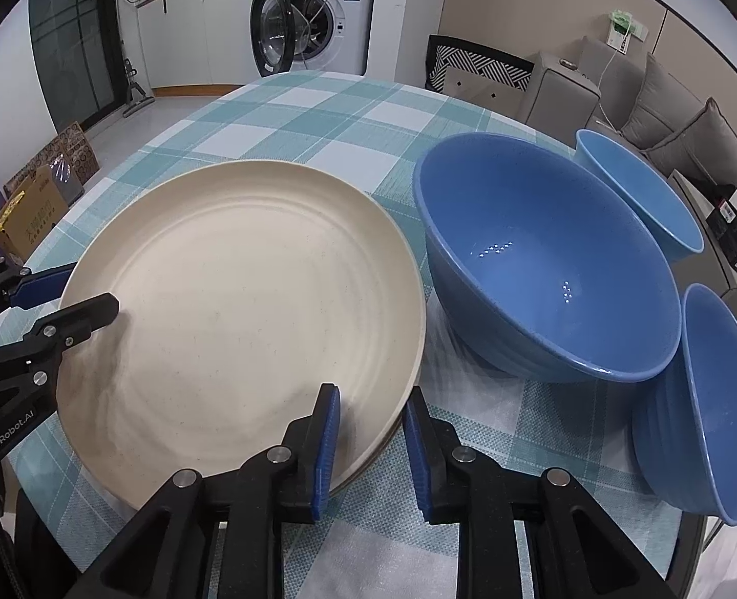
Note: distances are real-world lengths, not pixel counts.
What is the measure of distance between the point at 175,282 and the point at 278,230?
69mm

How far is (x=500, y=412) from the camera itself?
162 mm

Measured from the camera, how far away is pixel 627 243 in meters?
0.156

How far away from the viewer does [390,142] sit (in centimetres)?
31.6

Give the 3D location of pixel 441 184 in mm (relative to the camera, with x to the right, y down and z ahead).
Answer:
(39, -63, 159)

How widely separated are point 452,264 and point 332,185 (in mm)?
94

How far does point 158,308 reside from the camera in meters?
0.151

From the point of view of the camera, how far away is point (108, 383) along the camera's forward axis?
0.412 ft

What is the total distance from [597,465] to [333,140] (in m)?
0.376

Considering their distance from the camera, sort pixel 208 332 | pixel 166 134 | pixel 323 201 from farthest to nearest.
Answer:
pixel 166 134 → pixel 323 201 → pixel 208 332

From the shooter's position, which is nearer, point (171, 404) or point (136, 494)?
point (136, 494)

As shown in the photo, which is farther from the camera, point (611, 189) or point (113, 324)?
point (611, 189)

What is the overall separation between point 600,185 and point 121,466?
336 millimetres

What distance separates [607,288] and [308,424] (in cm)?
20.0

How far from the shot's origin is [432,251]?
12.8cm

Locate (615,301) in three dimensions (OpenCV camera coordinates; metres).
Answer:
(0.160, -0.002, 0.157)

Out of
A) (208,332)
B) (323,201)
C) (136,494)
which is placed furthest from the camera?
(323,201)

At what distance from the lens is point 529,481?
64 millimetres

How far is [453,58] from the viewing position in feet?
4.056

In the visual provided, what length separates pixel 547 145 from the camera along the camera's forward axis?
1.253 feet

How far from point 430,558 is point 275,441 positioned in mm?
99

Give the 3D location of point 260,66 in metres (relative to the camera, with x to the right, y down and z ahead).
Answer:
(-0.477, -1.047, 1.050)

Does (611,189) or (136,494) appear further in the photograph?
(611,189)
